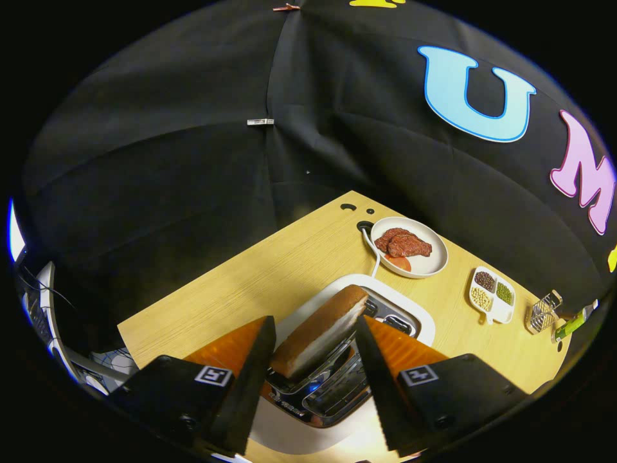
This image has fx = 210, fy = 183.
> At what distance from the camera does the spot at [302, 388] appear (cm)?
10.8
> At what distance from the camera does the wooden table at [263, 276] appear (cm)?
39.2
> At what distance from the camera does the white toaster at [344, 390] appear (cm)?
10.8
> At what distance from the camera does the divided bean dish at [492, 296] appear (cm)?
31.9
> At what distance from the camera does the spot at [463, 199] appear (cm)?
46.0
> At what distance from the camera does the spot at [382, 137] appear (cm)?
53.7
